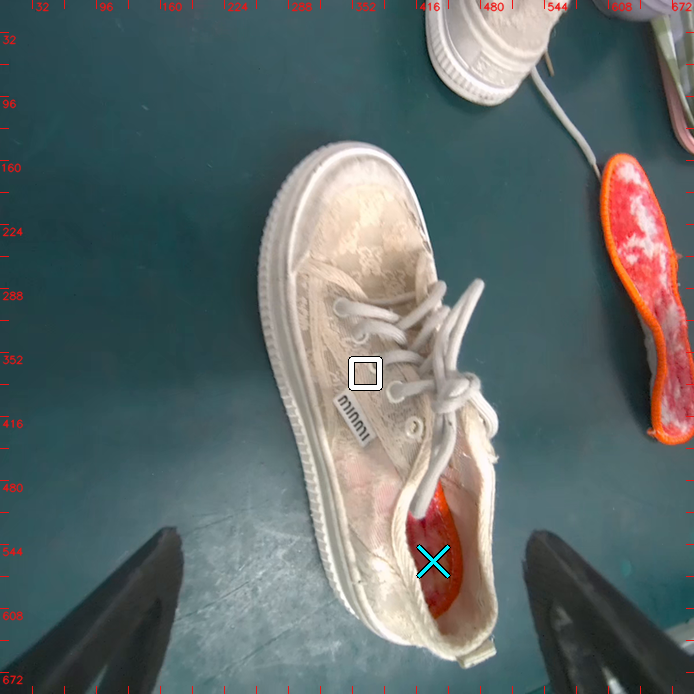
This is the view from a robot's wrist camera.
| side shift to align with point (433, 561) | 37 mm right |
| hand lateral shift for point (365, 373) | 3 mm right |
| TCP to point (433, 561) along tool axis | 59 mm |
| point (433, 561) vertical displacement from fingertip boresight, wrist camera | 86 mm down |
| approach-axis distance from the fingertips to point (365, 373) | 85 mm |
